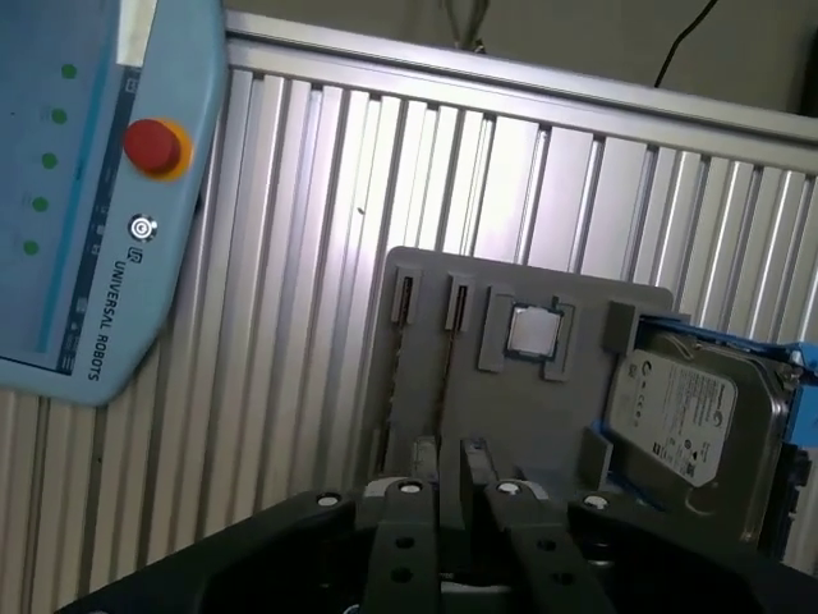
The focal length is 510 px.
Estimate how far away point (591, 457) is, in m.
0.348
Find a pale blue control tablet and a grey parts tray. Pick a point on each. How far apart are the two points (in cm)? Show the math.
Pale blue control tablet: at (111, 83), depth ≈ 30.3 cm
Grey parts tray: at (490, 351), depth ≈ 34.6 cm
Offset across the image ≈ 28.8 cm
Depth offset = 34.6 - 30.3 = 4.3 cm
Straight-line distance = √(offset across the image² + depth offset²) = √(28.8² + 4.3²) = 29.1 cm
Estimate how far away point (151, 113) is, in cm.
30.2
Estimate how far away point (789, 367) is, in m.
0.218
